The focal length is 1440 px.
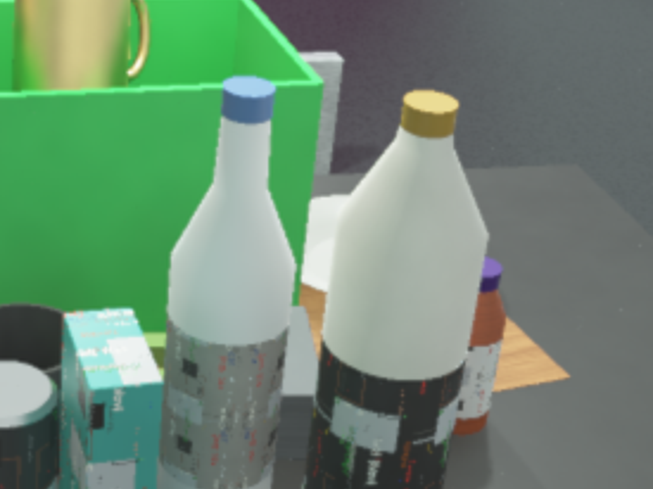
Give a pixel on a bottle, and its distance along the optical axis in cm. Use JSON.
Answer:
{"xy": [226, 335], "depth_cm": 85.4}

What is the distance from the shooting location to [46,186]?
1014 mm

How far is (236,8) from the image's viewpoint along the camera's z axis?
3.972 feet

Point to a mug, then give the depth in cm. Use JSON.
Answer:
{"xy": [74, 22], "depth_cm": 107.8}

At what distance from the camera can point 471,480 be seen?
1016 millimetres

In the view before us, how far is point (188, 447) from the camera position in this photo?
0.90m

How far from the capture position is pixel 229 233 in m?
0.84

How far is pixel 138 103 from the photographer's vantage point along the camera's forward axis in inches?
39.67

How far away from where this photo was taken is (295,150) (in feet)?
3.51
